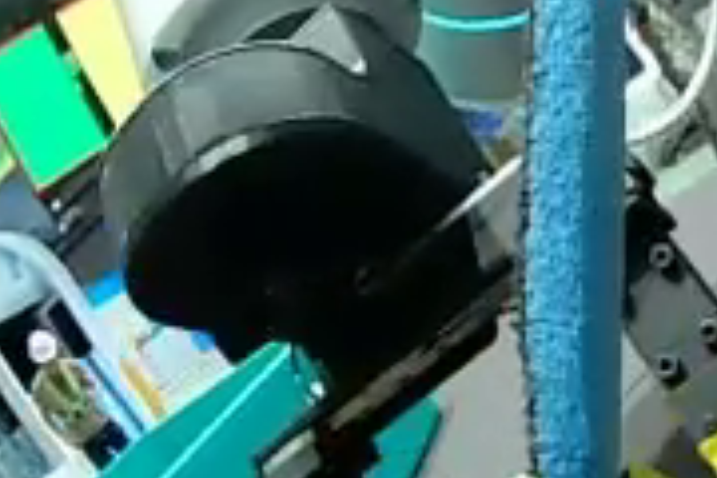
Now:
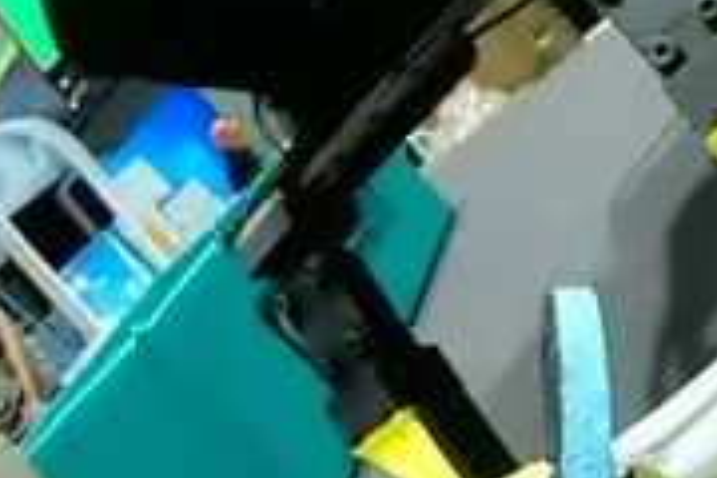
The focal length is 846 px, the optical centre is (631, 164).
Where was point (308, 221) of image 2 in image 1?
[335, 460]
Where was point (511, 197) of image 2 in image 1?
[501, 406]
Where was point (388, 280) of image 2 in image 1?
out of view
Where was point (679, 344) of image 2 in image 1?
out of view
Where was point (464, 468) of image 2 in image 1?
out of view
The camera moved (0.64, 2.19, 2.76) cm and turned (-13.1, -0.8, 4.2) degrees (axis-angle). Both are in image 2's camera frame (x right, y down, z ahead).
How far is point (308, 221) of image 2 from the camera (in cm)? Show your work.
Match in image 1: (335, 460)
Lens distortion: too large to triangulate
Depth by eye ≈ 19.7 cm
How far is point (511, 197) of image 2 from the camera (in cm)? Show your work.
Match in image 1: (501, 406)
Lens distortion: too large to triangulate
Depth by eye ≈ 64.6 cm
